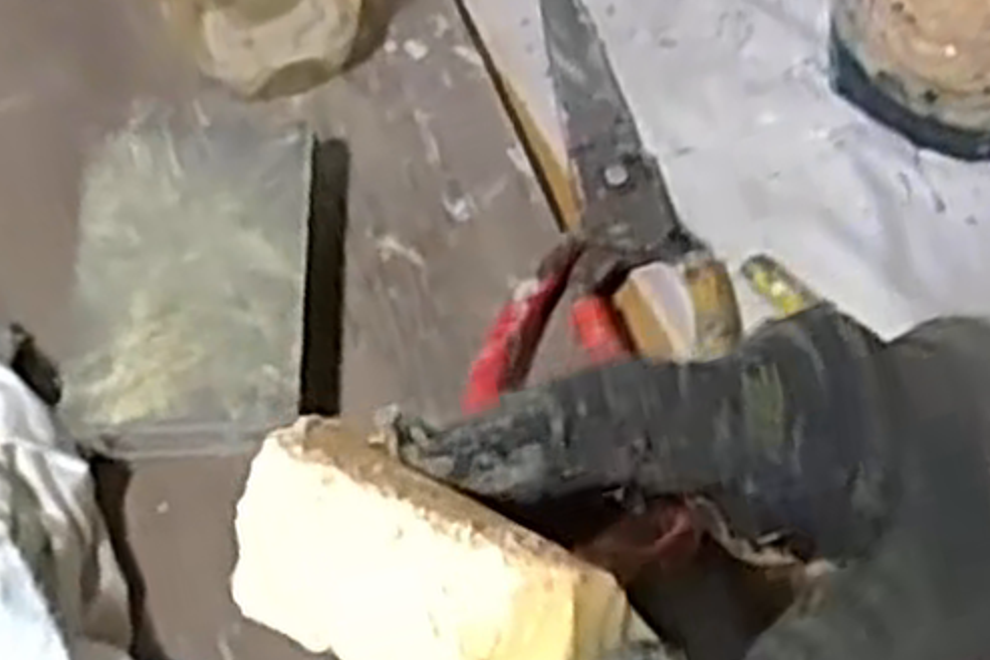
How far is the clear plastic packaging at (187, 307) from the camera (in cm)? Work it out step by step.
Opposite edges: (185, 117), (185, 457)
Actual size: about 10.2 cm
Size in pixels = 457 - 117 = 340 px
Focal length: about 1520 px
Depth = focal length * actual size / size in pixels = 1520 * 10.2 / 340 = 45.6 cm
